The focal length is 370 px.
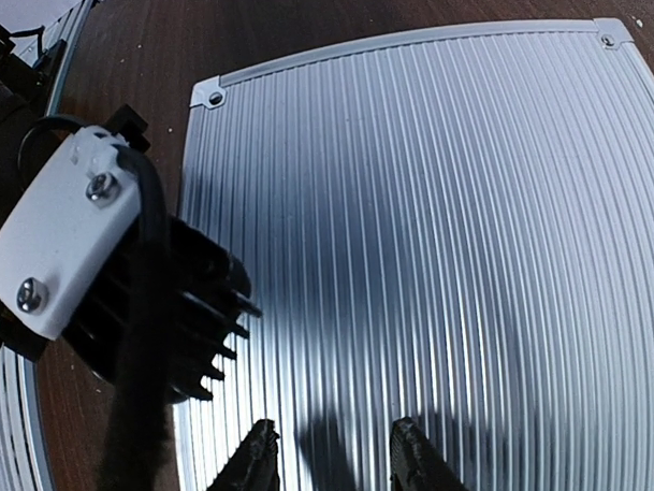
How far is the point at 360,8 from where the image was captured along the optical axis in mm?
220

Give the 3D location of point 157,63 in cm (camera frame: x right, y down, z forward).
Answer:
(-14.6, -15.6, 26.4)

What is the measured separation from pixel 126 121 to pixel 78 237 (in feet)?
0.246

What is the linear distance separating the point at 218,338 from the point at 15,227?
0.053 meters

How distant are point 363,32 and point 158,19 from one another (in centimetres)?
22.5

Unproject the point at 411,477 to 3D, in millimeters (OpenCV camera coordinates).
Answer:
(19, 53, 70)

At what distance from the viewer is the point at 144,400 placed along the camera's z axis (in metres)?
0.041

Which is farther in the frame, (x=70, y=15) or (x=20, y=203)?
(x=70, y=15)

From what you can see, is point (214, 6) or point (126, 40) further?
point (126, 40)

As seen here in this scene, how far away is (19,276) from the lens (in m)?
0.055

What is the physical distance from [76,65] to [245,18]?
23.8cm

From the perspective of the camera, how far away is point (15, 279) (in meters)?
0.055

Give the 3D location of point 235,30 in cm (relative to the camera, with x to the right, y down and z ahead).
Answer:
(-7.2, -16.9, 24.7)

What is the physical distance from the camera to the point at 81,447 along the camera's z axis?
7.37 inches

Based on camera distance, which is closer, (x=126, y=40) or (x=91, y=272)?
(x=91, y=272)

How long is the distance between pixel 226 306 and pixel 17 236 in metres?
0.049

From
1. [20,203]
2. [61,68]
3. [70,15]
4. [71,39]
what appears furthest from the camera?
[70,15]

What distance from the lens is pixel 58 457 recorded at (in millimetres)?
190

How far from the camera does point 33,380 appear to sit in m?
0.215

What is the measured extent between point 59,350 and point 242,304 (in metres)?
0.244

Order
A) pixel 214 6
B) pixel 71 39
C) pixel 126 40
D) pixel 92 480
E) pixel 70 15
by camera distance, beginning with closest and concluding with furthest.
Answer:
1. pixel 92 480
2. pixel 214 6
3. pixel 126 40
4. pixel 71 39
5. pixel 70 15

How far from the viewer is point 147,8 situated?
1.005 feet

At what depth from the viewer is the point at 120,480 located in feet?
0.114
